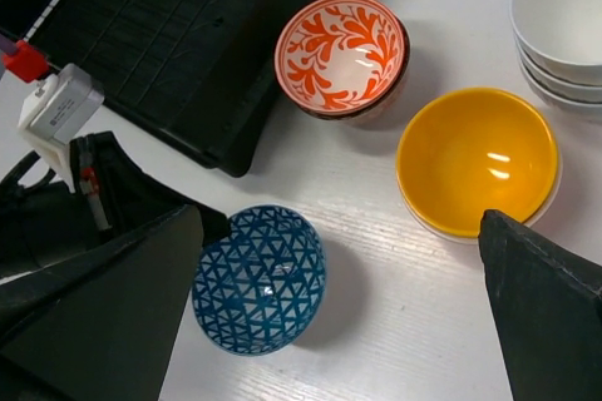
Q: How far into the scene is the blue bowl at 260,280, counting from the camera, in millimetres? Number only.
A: 410
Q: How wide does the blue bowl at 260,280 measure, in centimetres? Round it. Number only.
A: 12
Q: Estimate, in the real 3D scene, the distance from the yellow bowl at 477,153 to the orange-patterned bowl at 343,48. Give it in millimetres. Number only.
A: 169
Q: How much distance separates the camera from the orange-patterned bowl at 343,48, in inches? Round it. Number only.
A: 18
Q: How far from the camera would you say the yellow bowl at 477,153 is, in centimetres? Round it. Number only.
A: 38
